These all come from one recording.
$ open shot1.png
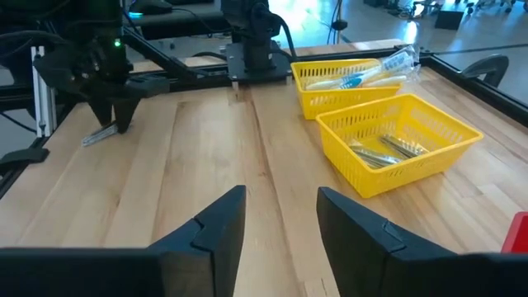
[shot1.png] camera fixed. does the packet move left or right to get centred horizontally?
Right.

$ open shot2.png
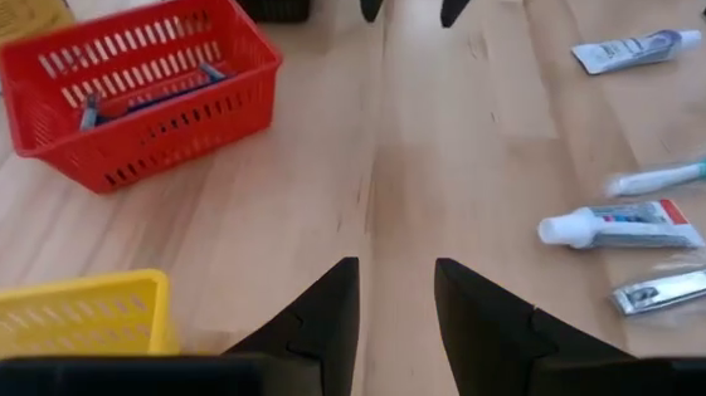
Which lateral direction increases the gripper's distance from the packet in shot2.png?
Left.

